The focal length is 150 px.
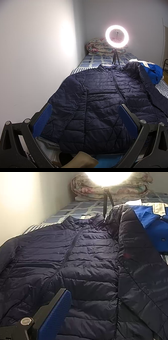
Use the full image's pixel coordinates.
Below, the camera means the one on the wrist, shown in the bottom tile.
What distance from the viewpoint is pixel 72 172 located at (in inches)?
55.25

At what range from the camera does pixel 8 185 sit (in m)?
0.69

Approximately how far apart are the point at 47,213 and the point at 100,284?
0.88 m

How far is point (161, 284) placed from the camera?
345 mm

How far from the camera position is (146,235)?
0.47 metres

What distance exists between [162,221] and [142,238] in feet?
0.44

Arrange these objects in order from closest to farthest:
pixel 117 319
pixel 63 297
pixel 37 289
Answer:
pixel 63 297 → pixel 117 319 → pixel 37 289

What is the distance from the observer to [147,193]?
1.24 meters

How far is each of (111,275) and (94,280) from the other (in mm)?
46

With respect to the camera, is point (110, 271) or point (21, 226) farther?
point (21, 226)

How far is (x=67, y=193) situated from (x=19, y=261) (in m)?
1.03

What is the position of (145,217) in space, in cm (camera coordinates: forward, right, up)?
(55.7, 23.5, 15.3)

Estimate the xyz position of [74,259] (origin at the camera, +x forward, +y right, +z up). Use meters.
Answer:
(0.518, -0.031, -0.010)

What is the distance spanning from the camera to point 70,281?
408 mm

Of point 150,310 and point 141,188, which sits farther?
point 141,188

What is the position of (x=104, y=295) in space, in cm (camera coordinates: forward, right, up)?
(36.0, 4.5, -9.5)

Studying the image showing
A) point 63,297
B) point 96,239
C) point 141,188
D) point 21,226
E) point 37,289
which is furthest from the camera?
point 141,188

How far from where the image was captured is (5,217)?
2.364ft

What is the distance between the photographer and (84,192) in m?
1.36

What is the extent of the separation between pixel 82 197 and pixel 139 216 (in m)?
0.95

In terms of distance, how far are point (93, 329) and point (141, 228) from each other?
347 mm

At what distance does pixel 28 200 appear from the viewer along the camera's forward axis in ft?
2.90

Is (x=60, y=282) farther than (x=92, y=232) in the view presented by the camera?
No
